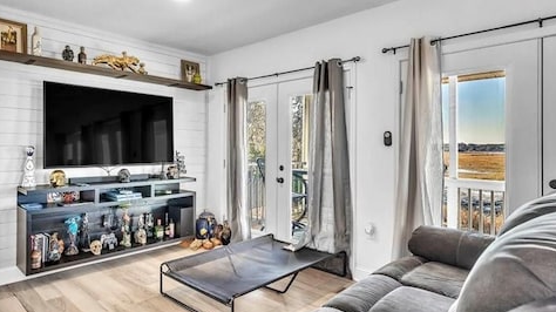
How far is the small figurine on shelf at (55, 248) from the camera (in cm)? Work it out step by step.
Opposite edges: (56, 232), (54, 262)
Actual size ≈ 28.6 cm
Apparent size = sqrt((56 - 54)^2 + (262 - 232)^2) = 30 px
Focal length ≈ 350 px
Depth = focal length * actual size / apparent size = 350 * 28.6 / 30 = 333.7 cm
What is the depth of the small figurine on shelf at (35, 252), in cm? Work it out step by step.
Opposite edges: (36, 235), (36, 269)
Actual size ≈ 30.9 cm
Apparent size = 269 - 235 = 34 px
Depth = focal length * actual size / apparent size = 350 * 30.9 / 34 = 318.1 cm
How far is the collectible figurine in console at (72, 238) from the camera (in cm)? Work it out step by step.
Opposite edges: (72, 216), (72, 255)
Actual size ≈ 39.8 cm
Apparent size = 255 - 216 = 39 px
Depth = focal length * actual size / apparent size = 350 * 39.8 / 39 = 357.2 cm
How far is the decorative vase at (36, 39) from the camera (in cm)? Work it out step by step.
Opposite edges: (36, 26), (36, 55)
Actual size ≈ 28.0 cm
Apparent size = 55 - 26 = 29 px
Depth = focal length * actual size / apparent size = 350 * 28.0 / 29 = 337.9 cm
